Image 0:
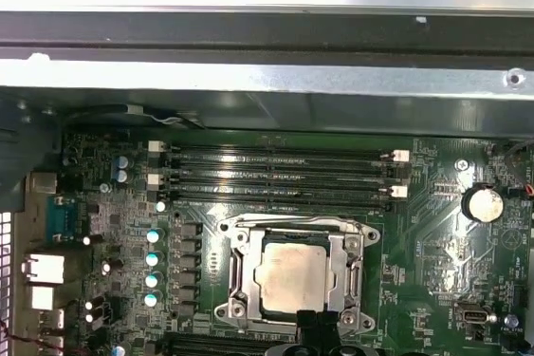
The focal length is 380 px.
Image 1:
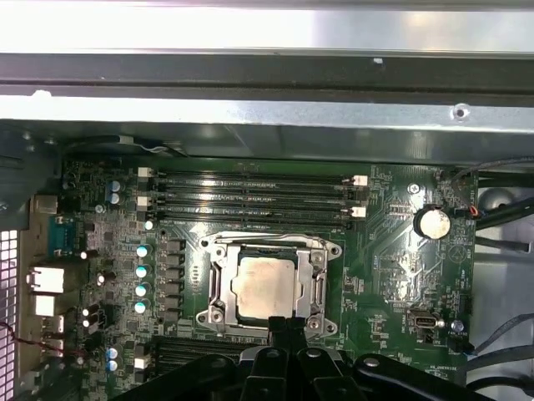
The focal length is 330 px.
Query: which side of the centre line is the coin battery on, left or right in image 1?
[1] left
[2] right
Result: 2
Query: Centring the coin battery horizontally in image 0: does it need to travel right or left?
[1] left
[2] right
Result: 1
